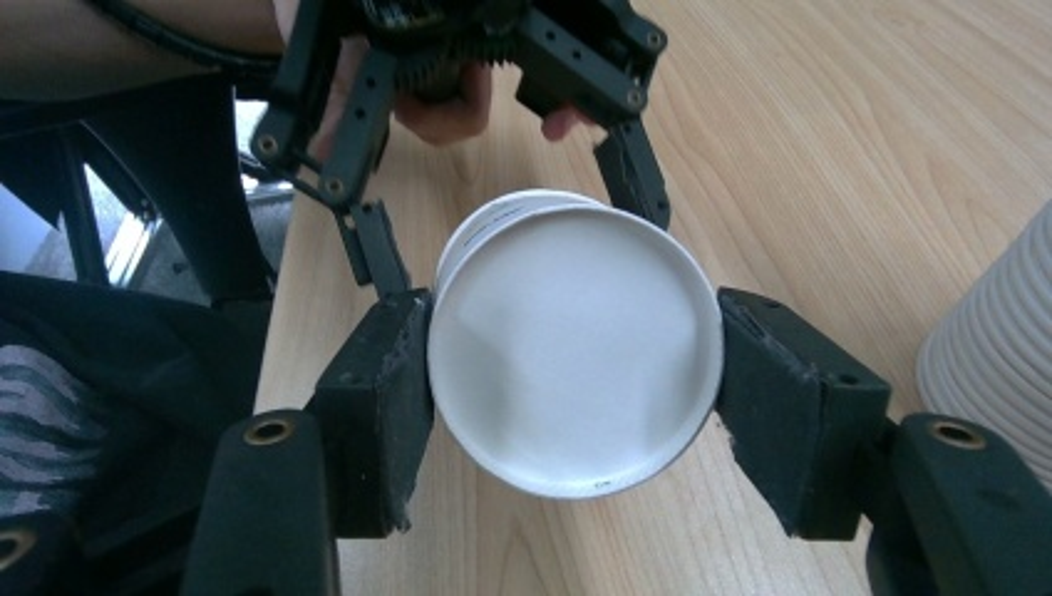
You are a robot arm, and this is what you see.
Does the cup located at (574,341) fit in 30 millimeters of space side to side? Nope
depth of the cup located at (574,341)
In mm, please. 91
